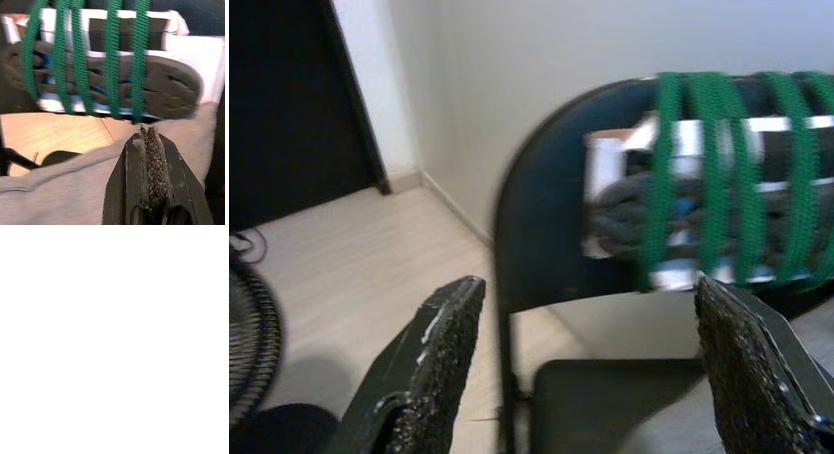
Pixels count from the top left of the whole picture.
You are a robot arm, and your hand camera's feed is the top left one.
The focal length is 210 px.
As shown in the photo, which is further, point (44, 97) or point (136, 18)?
point (44, 97)

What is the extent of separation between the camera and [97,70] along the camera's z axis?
0.764 feet

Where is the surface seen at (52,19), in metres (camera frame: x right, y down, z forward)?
(-0.066, -0.103, 0.236)

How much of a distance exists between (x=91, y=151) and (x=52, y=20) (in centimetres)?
15.1

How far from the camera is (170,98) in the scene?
215mm

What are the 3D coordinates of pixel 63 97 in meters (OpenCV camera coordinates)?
(-0.059, -0.019, 0.258)

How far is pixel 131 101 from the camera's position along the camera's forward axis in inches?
9.35

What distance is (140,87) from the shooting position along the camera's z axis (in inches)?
8.71

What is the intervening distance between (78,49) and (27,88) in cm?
9.0

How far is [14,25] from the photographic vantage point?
10.00 inches

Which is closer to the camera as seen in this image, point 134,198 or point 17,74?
point 134,198

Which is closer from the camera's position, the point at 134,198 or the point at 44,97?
the point at 134,198

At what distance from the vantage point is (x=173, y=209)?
65mm

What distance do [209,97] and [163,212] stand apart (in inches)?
7.12

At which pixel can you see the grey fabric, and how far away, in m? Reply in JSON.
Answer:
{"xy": [53, 195], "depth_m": 0.198}

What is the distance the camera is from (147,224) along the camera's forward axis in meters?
0.068

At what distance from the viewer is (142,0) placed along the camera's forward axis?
20.7cm

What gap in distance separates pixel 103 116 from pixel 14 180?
12.1 cm
